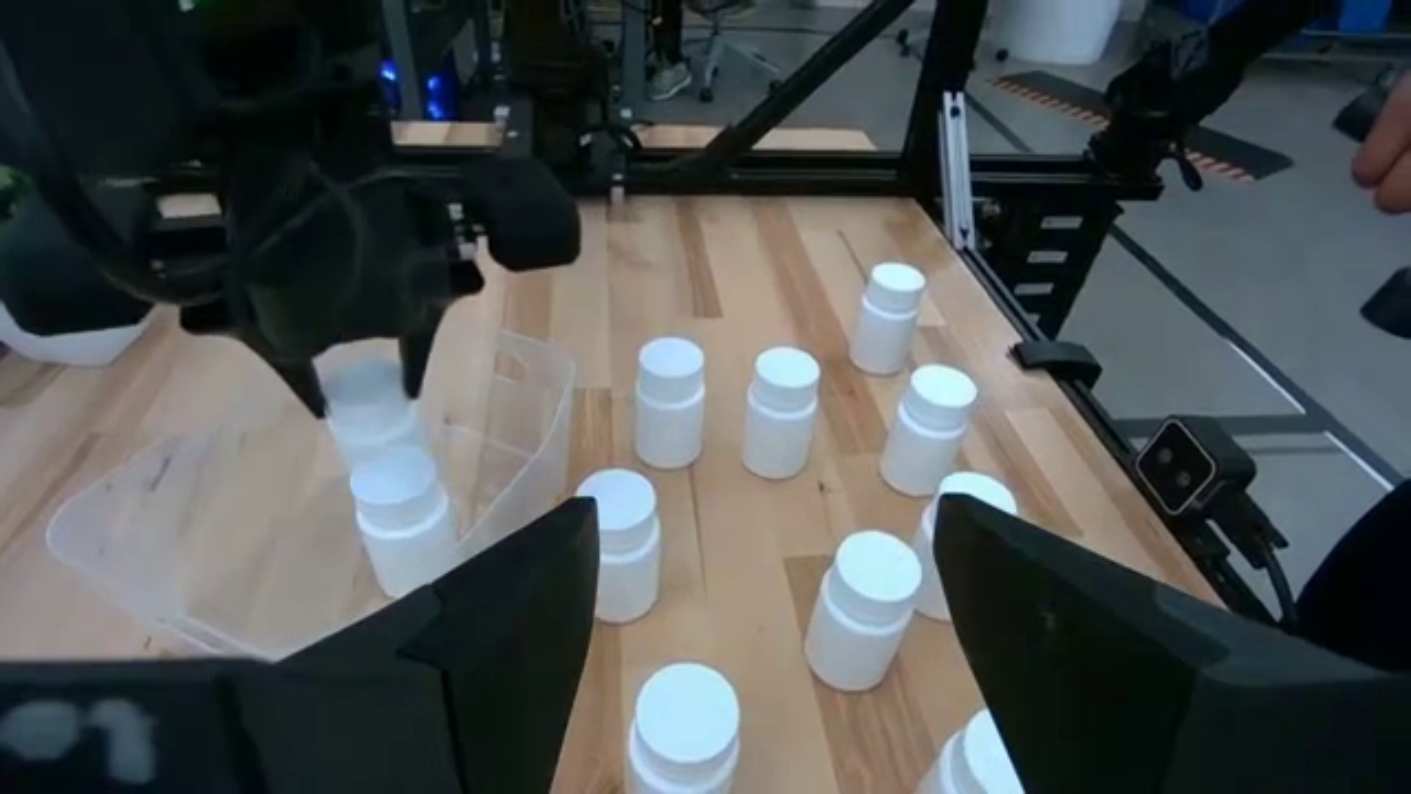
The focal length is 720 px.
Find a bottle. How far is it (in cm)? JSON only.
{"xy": [869, 585], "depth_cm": 28.8}
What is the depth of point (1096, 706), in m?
0.07
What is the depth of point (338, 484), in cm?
40.0
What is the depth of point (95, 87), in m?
0.15
